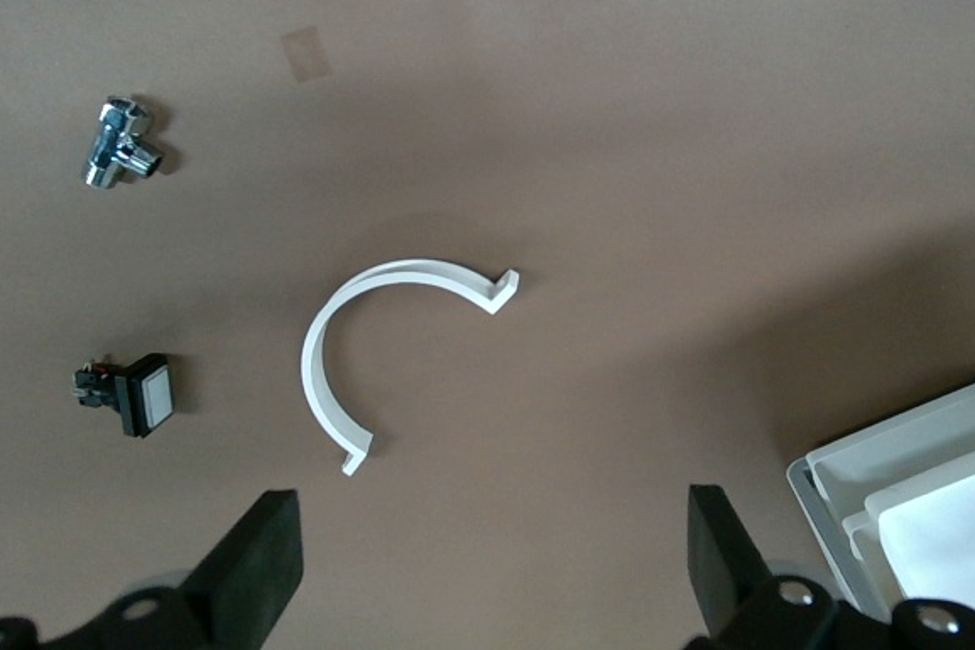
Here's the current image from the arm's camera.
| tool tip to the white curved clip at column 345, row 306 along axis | 11.5 inches |
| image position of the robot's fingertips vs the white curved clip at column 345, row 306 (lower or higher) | lower |
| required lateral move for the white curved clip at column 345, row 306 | left |
